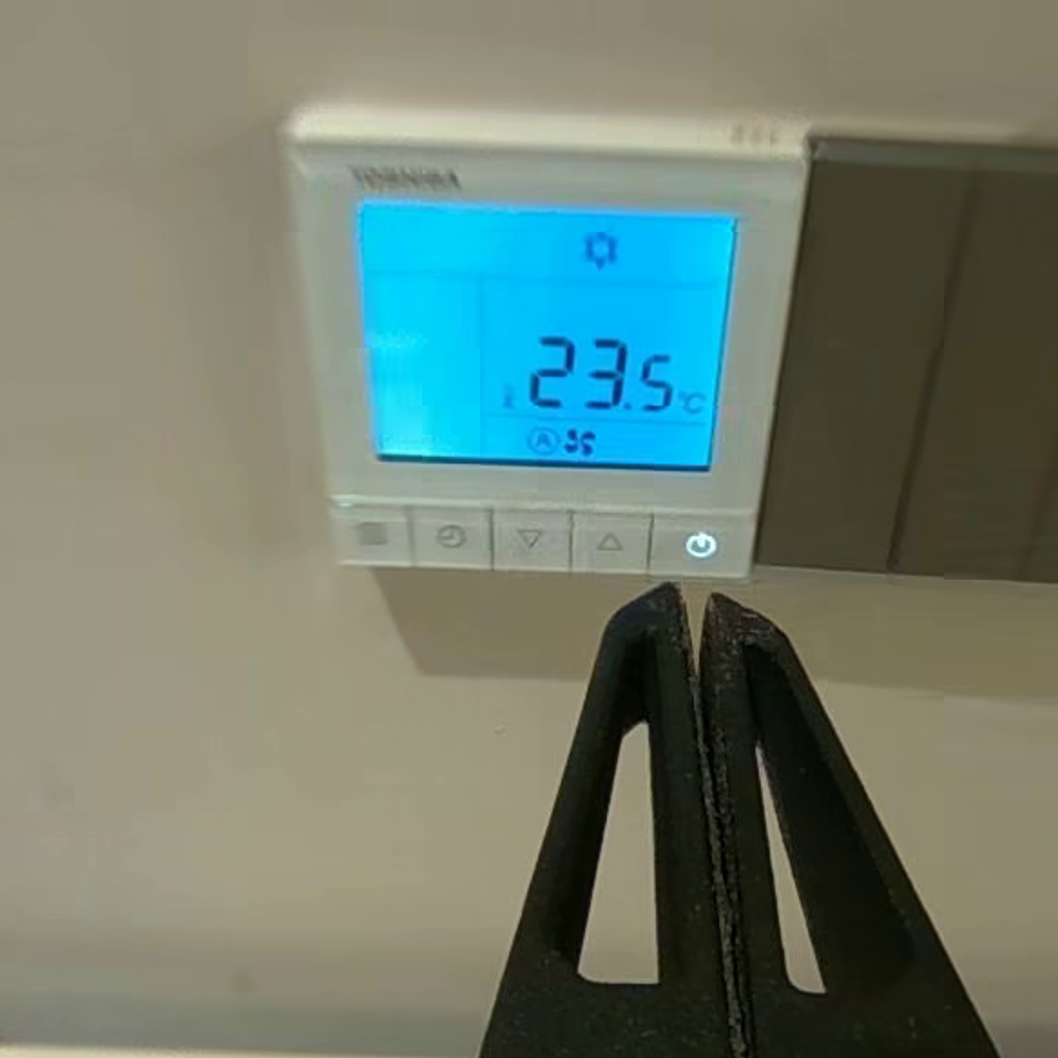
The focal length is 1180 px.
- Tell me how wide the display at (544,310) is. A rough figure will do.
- 6 cm.
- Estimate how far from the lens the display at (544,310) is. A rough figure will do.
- 21 cm.
